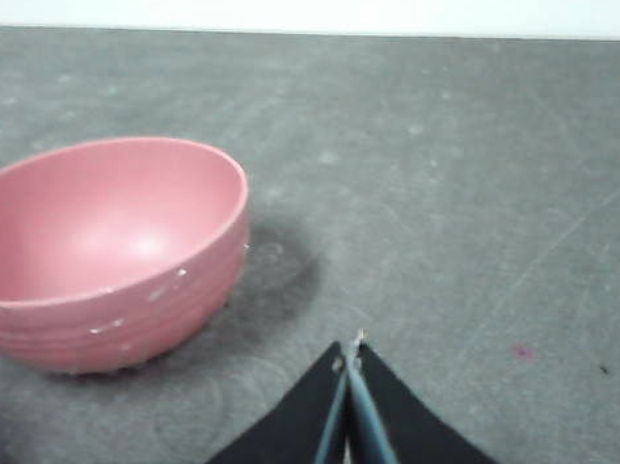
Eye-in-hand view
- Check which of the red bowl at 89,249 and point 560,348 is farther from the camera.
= red bowl at 89,249
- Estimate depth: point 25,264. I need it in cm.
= 33.0
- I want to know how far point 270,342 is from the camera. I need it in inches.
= 12.0
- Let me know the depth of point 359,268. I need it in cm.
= 35.1
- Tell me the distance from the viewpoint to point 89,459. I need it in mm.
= 257
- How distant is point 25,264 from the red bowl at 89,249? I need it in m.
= 0.034
